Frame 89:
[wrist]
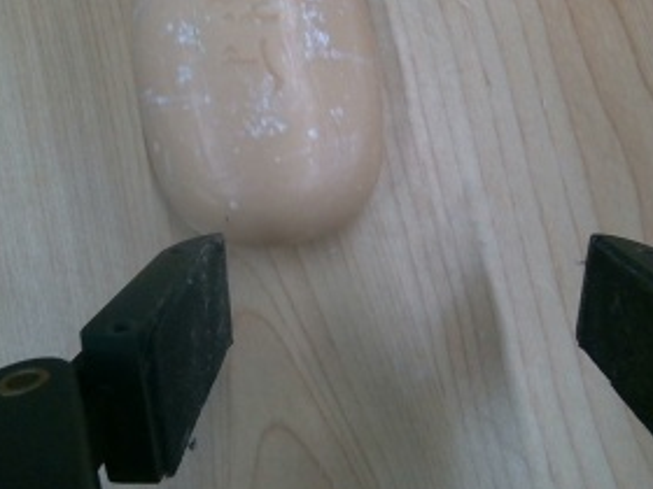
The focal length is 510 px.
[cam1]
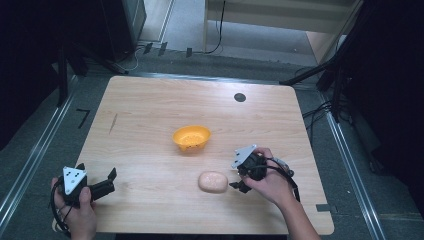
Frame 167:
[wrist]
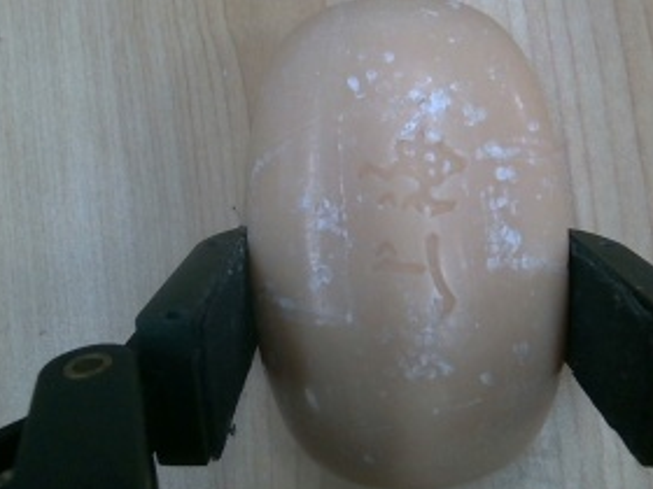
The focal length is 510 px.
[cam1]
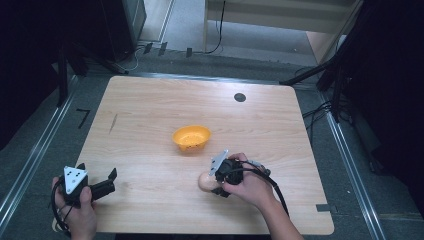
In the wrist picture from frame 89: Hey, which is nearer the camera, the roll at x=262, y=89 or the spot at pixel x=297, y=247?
The roll at x=262, y=89.
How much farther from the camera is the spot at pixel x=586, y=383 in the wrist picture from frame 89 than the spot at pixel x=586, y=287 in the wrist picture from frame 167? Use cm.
5.1cm.
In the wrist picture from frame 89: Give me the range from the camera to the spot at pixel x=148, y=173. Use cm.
13.8cm.
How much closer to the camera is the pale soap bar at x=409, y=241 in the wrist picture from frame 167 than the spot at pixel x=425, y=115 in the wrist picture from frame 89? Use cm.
6.8cm.
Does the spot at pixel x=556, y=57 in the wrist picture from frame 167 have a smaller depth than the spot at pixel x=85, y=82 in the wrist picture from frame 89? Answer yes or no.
Yes.
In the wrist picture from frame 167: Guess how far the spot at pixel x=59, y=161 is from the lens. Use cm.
11.6cm.
